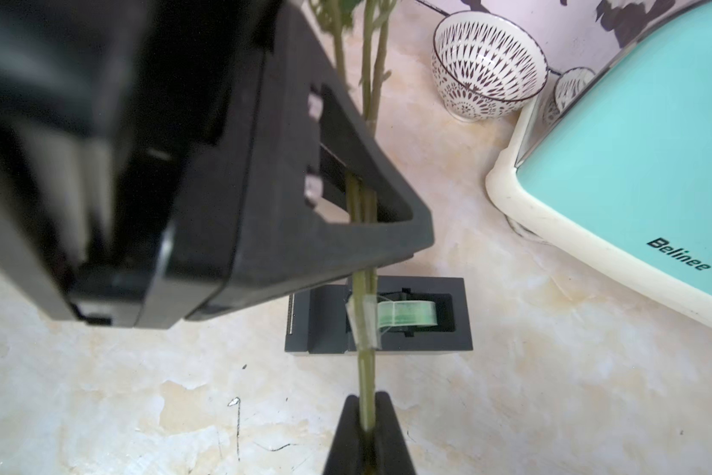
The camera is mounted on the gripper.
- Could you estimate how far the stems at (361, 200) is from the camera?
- roughly 10.2 cm
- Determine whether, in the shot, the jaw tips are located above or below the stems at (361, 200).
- below
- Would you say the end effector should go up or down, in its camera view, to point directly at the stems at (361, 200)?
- up
